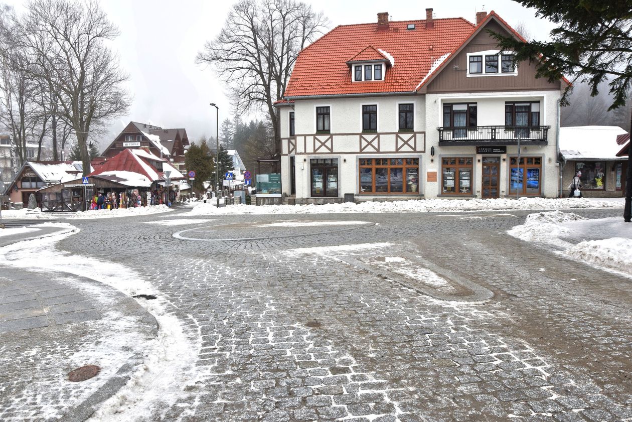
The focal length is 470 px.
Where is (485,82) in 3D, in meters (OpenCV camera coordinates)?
(10.30, -7.84, 28.70)

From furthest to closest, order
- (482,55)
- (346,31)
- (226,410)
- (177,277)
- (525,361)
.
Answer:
(346,31), (482,55), (177,277), (525,361), (226,410)

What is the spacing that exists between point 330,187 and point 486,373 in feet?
89.6

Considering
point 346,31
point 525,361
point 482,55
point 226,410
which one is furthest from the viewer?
point 346,31

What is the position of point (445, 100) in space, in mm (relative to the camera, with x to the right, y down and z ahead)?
(7998, -6837, 29109)

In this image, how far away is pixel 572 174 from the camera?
30578 mm

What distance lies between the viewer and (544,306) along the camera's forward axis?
257 inches

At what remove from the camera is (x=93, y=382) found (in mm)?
4172

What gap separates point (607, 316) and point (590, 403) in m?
2.74

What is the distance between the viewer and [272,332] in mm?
5629

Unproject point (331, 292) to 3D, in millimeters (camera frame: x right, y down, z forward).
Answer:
(252, 1295, 7523)

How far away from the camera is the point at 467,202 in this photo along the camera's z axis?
26188mm

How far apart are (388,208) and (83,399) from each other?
74.8 ft

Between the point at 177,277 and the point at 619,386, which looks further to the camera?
the point at 177,277

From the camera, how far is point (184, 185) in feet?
234

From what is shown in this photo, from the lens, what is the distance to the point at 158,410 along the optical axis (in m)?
3.80

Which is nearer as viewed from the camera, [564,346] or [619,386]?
[619,386]

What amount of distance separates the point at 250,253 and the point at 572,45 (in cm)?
839

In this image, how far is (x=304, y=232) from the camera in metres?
15.8

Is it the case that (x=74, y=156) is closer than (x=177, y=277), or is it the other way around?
(x=177, y=277)

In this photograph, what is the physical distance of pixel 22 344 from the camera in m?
5.24

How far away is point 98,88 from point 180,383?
136 ft

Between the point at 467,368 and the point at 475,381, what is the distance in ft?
0.93
